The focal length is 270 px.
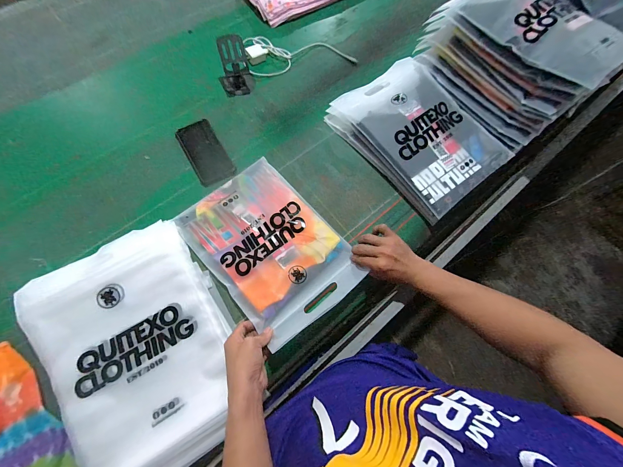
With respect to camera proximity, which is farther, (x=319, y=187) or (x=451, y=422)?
(x=319, y=187)

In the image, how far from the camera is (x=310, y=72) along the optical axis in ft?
2.397

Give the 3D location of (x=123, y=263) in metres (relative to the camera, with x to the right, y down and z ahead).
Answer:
(-0.337, 0.053, 0.479)

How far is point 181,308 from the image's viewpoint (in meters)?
0.483

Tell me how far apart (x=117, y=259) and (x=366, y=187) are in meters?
0.515

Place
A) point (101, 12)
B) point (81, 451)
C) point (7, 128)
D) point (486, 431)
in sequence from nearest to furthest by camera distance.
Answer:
point (486, 431), point (81, 451), point (7, 128), point (101, 12)

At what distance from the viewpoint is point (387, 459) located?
25.6 centimetres

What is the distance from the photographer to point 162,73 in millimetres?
684

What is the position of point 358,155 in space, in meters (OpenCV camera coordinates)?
(0.113, -0.187, 0.636)

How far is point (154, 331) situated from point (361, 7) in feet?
3.392

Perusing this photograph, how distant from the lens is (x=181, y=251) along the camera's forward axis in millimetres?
506

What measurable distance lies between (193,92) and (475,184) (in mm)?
704

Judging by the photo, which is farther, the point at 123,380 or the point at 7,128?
the point at 7,128

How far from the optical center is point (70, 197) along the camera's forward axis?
0.554m

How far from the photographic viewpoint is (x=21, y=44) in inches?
27.39

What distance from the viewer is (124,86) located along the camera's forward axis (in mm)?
656

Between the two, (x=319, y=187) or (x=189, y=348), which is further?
(x=319, y=187)

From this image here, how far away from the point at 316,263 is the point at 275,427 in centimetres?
27.5

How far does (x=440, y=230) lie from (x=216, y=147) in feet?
1.775

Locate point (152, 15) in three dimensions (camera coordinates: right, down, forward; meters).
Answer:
(-0.451, -0.616, 0.754)

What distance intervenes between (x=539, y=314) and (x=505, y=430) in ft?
0.807

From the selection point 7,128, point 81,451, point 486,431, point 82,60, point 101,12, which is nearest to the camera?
point 486,431

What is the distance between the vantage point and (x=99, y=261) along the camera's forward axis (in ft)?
1.538
